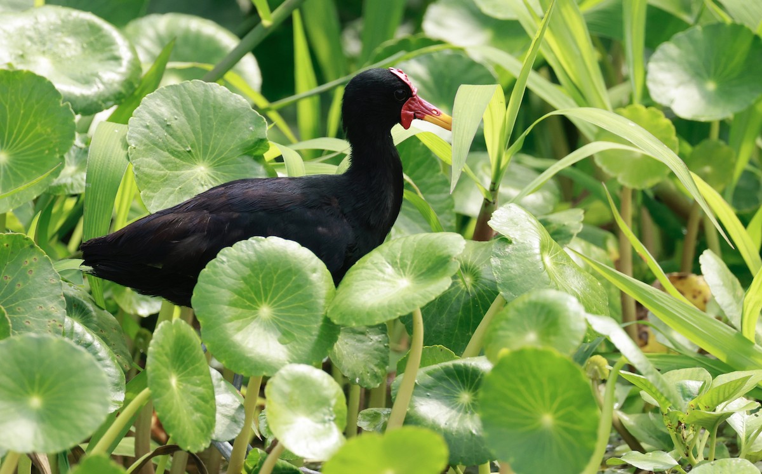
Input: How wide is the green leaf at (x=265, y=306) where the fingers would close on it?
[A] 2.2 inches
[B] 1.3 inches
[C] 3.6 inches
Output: [A]
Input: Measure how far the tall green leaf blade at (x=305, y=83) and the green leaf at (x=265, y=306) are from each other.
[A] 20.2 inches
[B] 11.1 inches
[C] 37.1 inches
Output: [B]
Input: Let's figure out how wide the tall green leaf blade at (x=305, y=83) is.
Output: 0.5 inches.
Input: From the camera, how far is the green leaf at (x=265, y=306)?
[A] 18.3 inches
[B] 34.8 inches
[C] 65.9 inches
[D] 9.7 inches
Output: [A]
